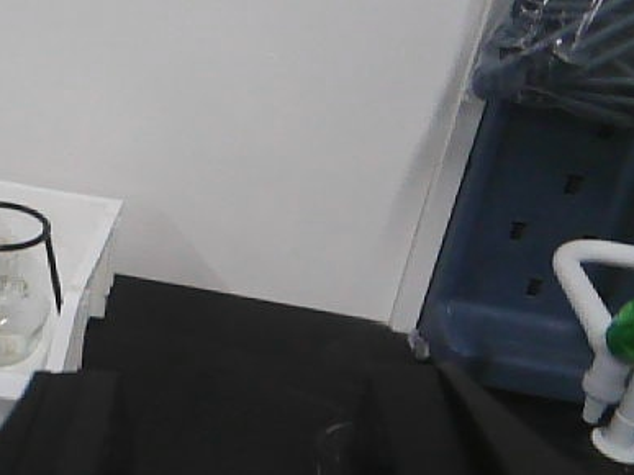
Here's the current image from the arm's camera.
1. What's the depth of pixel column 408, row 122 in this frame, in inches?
Pixel column 408, row 122 sits about 30.8 in away.
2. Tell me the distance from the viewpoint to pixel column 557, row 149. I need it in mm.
I'd estimate 767 mm.
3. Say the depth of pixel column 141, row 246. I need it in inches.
It's 32.8 in away.
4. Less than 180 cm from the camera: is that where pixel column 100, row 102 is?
yes
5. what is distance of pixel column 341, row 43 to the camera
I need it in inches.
About 29.4 in.
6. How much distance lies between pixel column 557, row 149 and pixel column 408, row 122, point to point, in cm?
About 13.6 cm, straight-line.
